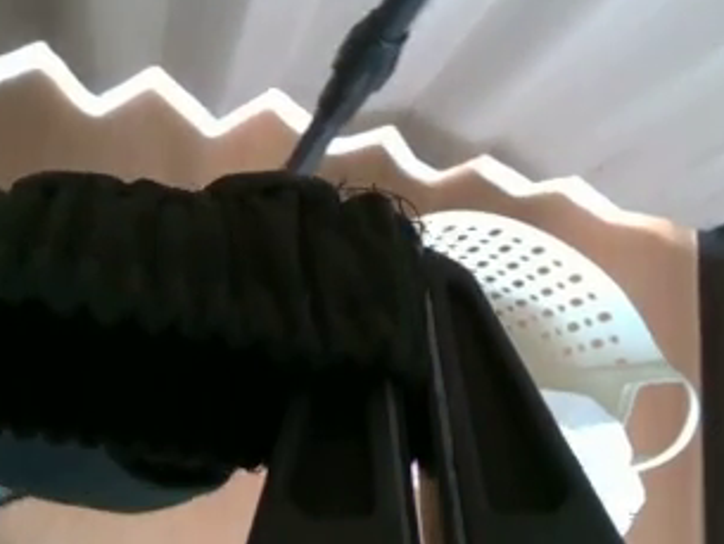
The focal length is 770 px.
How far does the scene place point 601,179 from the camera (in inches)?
54.68

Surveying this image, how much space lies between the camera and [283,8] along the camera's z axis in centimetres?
101.6

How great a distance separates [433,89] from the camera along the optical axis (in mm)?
1178

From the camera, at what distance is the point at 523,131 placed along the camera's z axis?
1249 mm

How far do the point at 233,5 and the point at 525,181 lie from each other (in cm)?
63.6

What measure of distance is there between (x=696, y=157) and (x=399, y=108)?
1.617 ft

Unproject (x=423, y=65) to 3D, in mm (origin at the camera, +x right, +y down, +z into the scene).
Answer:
(88, -295, 1127)

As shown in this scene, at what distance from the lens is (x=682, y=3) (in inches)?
36.69

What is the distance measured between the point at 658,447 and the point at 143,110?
931 millimetres

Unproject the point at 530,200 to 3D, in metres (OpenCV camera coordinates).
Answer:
(0.313, -0.133, 1.465)

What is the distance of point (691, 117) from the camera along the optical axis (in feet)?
3.824

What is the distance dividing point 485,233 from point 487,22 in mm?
279

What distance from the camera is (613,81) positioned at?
109.7 centimetres

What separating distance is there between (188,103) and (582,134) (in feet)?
2.082

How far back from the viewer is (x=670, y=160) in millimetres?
1296

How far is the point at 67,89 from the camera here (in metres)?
1.227

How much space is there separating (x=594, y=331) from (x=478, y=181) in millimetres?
380

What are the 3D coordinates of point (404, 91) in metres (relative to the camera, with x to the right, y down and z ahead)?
(0.064, -0.274, 1.195)
